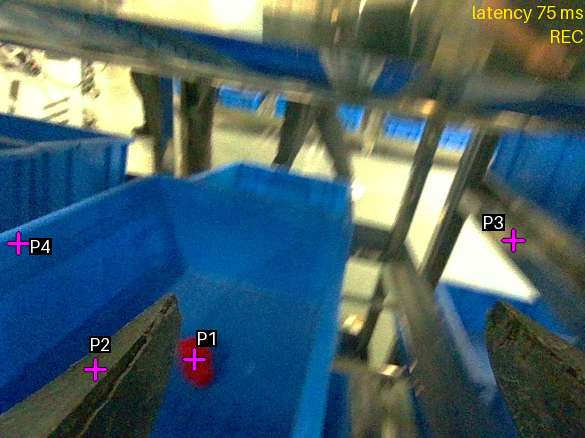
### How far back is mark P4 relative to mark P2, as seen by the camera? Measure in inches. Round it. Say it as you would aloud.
Eleven inches.

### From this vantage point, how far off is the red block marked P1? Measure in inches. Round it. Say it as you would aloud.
Seventeen inches.

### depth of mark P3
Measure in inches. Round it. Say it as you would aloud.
Twenty-four inches.

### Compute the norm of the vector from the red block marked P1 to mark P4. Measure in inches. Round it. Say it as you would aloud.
Nine inches.

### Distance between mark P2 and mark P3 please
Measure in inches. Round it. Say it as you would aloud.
Twenty-six inches.

